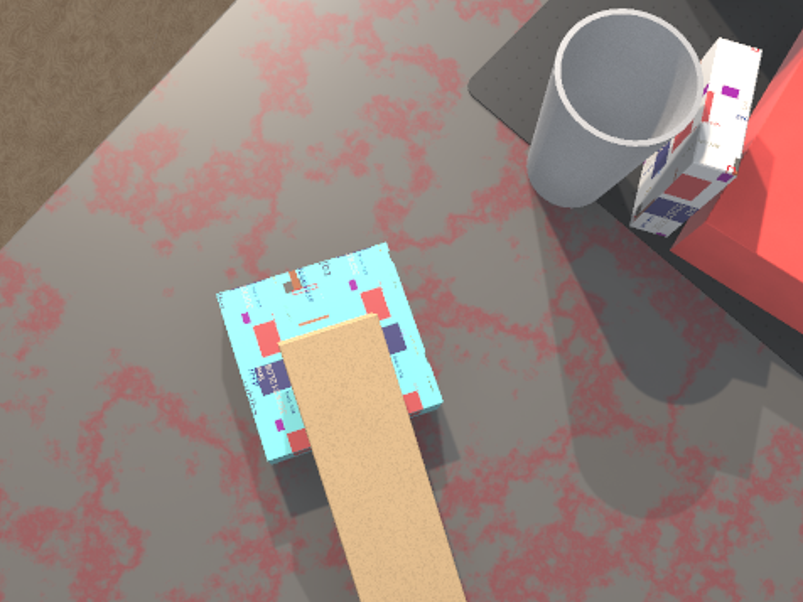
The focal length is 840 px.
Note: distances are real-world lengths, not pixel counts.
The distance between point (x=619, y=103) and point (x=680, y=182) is 7 centimeters.
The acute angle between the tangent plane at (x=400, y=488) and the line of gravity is 75°.
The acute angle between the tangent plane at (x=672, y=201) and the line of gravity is 0°.
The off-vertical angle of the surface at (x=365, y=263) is 90°.
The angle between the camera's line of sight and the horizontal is 74°.
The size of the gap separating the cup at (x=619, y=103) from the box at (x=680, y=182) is 1 centimeter.
